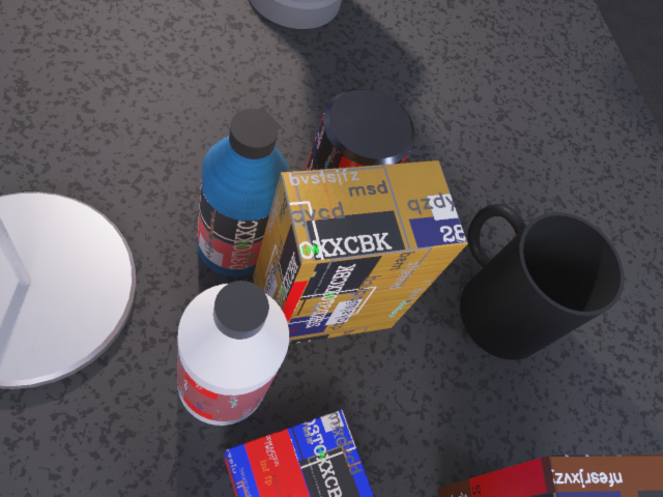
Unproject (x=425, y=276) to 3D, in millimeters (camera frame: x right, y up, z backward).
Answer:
(65, -20, -434)

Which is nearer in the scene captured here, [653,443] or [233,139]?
[233,139]

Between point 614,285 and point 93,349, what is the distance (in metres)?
0.390

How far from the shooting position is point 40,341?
0.454 meters

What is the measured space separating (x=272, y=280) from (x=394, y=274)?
0.293ft

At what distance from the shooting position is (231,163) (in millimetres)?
408

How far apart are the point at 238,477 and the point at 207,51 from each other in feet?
1.334

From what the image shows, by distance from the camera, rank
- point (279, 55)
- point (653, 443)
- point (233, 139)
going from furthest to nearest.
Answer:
point (279, 55)
point (653, 443)
point (233, 139)

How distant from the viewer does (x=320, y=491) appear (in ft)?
1.435

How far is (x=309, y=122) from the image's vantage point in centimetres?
61.3

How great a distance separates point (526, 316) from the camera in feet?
1.559

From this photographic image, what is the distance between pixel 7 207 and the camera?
49.3cm

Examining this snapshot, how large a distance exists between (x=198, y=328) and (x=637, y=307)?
0.437 metres

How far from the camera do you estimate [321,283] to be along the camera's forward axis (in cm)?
39.8

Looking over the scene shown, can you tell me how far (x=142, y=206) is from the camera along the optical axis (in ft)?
1.753

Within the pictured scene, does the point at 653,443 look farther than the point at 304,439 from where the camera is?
Yes

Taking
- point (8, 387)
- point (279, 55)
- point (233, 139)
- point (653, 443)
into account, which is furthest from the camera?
point (279, 55)

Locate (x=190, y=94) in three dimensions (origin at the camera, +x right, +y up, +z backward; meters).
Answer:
(-0.134, 0.146, -0.596)

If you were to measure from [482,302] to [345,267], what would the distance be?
17.9cm

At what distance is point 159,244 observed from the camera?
52.2 cm

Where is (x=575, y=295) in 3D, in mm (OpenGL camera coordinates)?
(204, -39, -528)

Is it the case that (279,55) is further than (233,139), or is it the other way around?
(279,55)

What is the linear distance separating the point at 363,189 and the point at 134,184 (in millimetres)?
241
